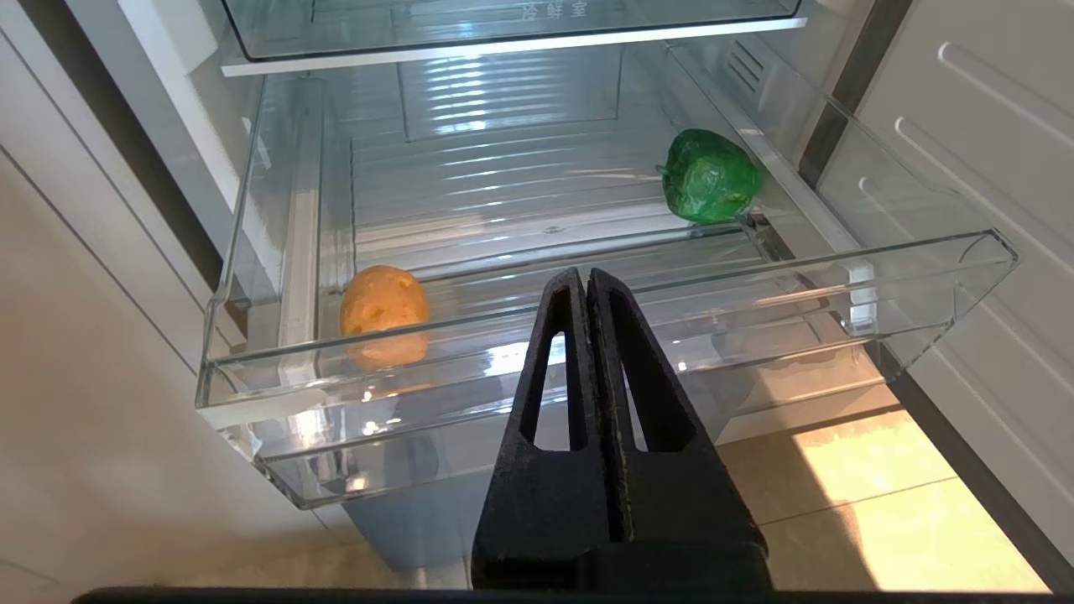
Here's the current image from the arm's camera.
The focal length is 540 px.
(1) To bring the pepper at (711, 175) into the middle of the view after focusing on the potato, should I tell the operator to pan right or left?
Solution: Right.
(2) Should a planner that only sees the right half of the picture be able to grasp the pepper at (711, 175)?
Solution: Yes.
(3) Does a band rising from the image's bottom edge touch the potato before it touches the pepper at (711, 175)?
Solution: Yes.
